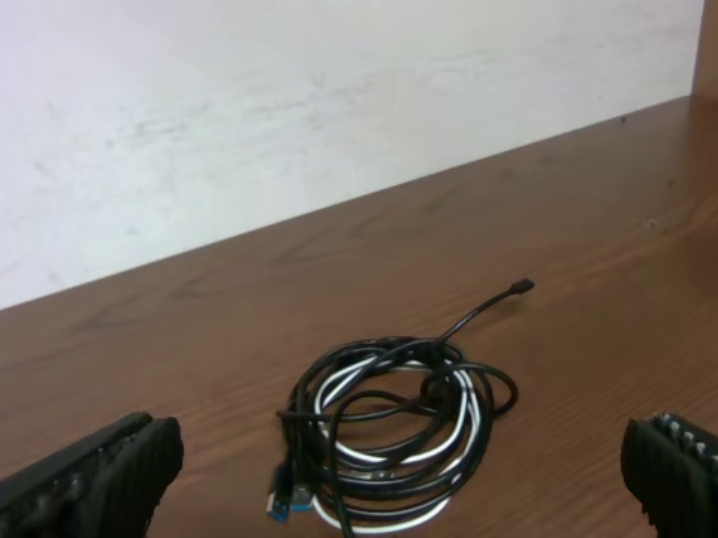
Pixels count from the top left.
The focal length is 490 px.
Wrist camera up/down from the gripper axis toward the blue-tipped plug at (284, 510) = down
